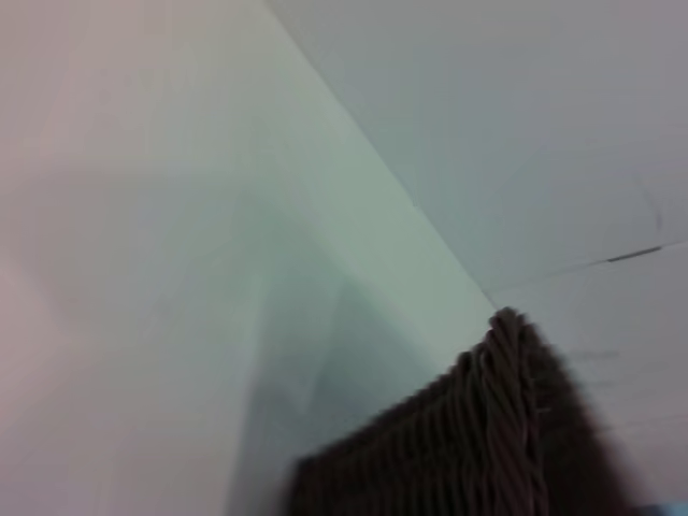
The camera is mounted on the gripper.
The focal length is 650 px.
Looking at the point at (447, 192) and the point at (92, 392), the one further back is the point at (447, 192).
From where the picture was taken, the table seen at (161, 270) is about 9 inches away.
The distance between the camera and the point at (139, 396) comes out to 8 inches.
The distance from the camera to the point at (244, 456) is 10 inches.
